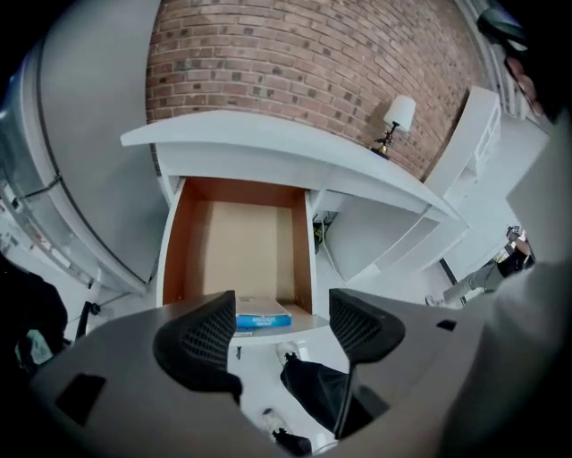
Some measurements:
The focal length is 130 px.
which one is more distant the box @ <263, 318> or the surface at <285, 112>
Looks like the surface at <285, 112>.

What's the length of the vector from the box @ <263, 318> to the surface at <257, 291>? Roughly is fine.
15 centimeters

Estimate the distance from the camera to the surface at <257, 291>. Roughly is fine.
It's roughly 31 centimeters from the lens.

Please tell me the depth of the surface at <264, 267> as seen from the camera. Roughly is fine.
33 centimeters or so.

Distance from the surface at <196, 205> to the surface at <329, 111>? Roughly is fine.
Roughly 76 centimeters.

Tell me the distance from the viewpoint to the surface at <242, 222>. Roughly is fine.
Looks like 36 centimeters.

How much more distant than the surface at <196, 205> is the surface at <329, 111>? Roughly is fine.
The surface at <329, 111> is 21 centimeters farther back.

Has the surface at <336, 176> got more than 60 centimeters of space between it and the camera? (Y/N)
N

